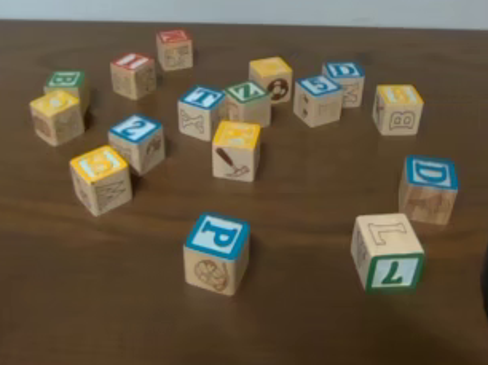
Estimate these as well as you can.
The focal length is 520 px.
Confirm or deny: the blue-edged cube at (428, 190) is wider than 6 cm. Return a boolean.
False
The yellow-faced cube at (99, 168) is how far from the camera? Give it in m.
0.34 m
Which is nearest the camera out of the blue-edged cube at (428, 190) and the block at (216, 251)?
The block
